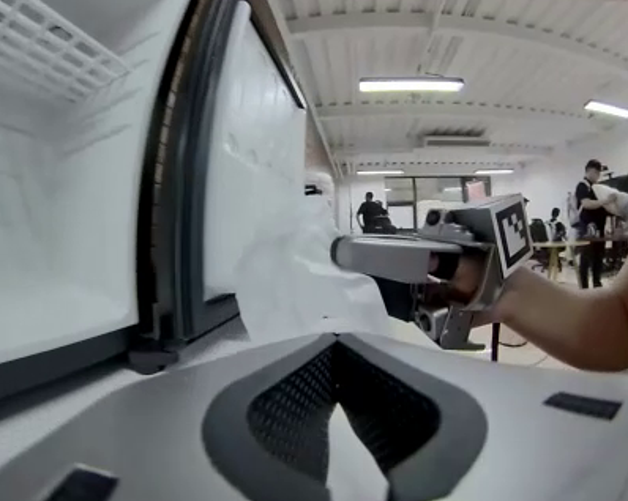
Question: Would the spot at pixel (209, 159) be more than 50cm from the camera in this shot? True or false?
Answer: False

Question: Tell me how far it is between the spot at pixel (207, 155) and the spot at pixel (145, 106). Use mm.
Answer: 98

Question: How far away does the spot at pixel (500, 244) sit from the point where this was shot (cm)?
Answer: 17.6

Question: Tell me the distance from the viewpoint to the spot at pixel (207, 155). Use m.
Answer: 0.205

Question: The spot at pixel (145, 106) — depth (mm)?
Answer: 194

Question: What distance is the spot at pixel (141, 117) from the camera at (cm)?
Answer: 19.5

